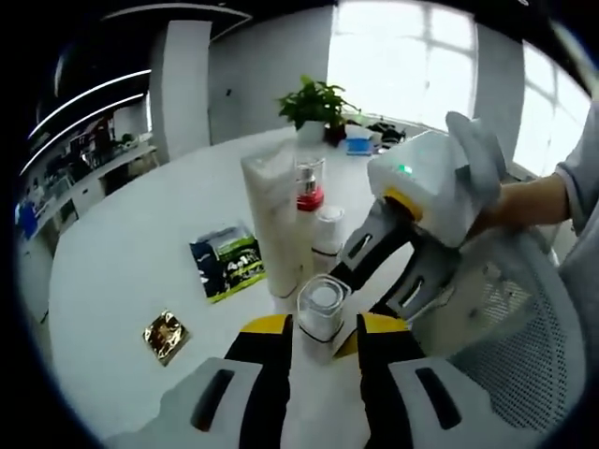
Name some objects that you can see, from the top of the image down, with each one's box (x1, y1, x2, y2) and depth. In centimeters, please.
green potted plant: [278, 75, 358, 146], 80.6 cm
blue box: [345, 138, 372, 155], 81.1 cm
white plastic tube: [241, 145, 301, 308], 13.3 cm
black green snack packet: [190, 225, 266, 303], 28.6 cm

